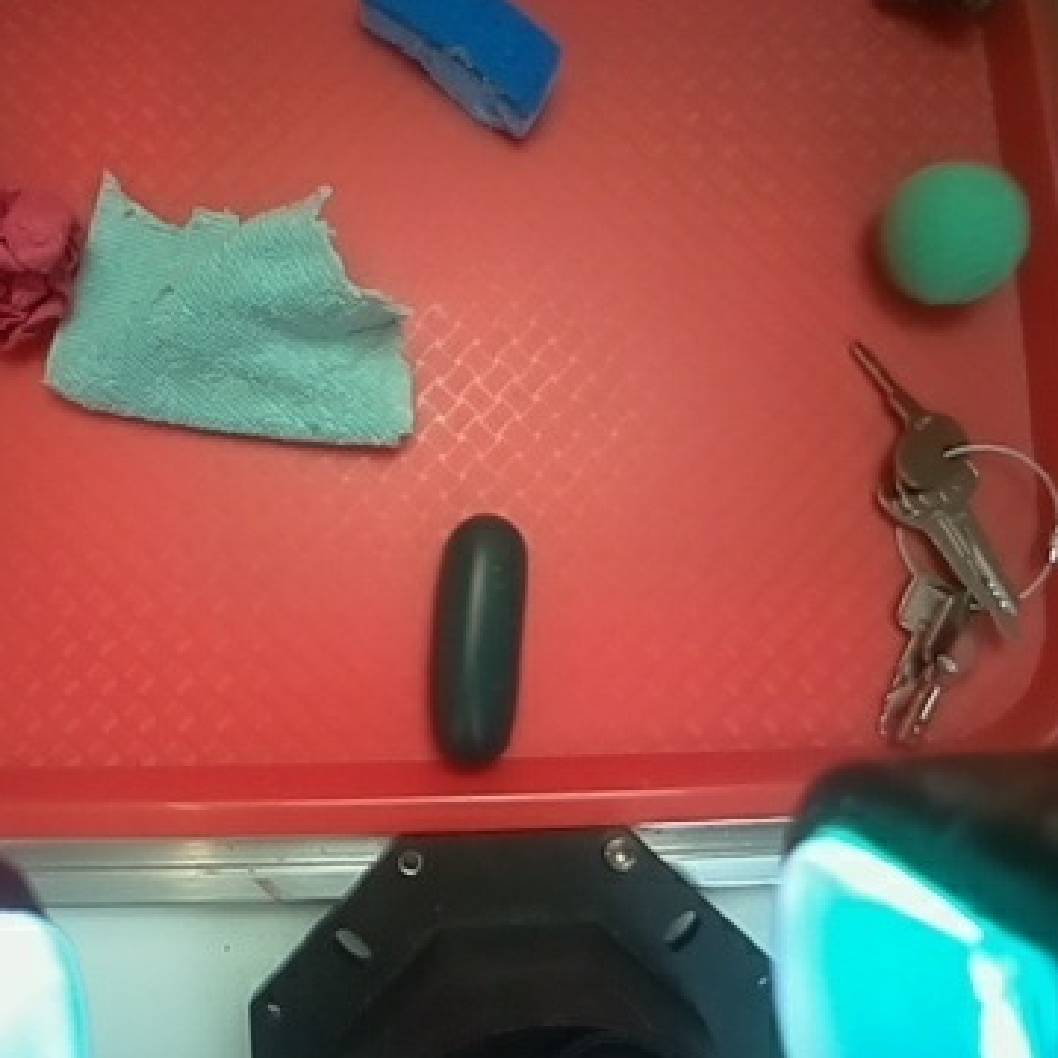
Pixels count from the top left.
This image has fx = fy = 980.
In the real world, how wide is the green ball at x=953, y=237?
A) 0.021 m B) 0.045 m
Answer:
B)
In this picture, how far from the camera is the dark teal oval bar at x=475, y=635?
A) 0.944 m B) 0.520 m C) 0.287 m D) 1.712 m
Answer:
C)
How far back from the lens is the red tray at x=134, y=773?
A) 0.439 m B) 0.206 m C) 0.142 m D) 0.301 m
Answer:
D)
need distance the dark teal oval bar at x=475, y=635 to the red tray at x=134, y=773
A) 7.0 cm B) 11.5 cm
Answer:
B)
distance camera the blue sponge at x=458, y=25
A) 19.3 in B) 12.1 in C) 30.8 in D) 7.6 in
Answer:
B)
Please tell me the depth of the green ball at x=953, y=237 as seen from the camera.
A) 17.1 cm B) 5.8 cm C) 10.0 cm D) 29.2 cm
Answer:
D)
